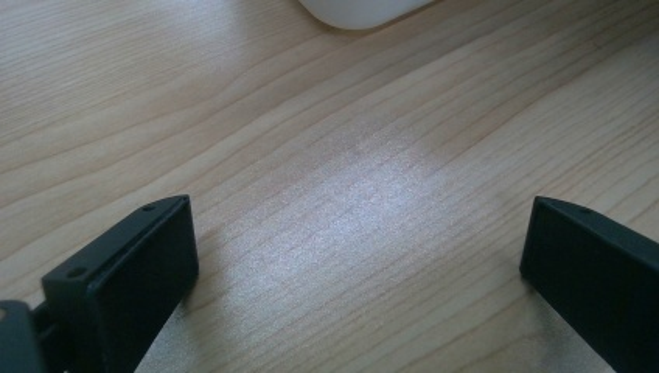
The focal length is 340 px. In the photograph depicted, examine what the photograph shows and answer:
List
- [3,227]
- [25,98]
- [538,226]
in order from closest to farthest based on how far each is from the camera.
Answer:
[538,226] → [3,227] → [25,98]

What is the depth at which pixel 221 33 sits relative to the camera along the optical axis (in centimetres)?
14.0

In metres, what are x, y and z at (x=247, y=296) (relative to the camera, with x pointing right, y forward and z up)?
(-0.023, 0.094, -0.030)

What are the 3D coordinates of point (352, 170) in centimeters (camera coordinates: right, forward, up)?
(0.7, 11.1, 0.5)

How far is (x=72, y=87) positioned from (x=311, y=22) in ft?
0.318

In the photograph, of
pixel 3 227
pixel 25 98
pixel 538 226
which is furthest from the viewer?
pixel 25 98

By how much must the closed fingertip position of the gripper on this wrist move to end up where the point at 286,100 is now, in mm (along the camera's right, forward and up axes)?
(-25, 11, 39)

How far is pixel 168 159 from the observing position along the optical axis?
0.113m

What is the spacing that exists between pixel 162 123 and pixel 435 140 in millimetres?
96

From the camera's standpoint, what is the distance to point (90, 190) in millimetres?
108

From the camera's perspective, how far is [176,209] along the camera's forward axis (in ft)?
0.248

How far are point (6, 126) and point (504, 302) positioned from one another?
173mm

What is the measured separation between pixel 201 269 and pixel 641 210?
0.135 metres

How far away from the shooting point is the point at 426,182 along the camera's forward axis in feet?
0.357

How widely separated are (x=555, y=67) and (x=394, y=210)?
0.299 ft

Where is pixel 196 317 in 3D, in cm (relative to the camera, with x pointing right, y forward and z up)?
(-3.6, 9.1, -3.6)

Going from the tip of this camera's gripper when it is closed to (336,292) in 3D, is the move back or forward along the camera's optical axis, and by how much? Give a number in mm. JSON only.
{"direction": "back", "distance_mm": 20}

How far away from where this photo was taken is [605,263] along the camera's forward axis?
0.063 meters

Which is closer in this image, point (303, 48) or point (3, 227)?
point (3, 227)

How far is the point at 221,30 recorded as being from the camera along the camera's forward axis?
0.461ft

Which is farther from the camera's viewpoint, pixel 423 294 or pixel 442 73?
pixel 442 73

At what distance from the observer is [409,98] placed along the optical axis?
0.124 metres

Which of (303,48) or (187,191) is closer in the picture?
(187,191)

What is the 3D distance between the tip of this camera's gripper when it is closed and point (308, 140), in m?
0.029

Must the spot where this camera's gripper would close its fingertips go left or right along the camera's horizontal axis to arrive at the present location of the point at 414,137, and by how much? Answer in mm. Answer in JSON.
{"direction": "right", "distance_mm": 20}

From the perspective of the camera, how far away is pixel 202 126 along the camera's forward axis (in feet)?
0.390
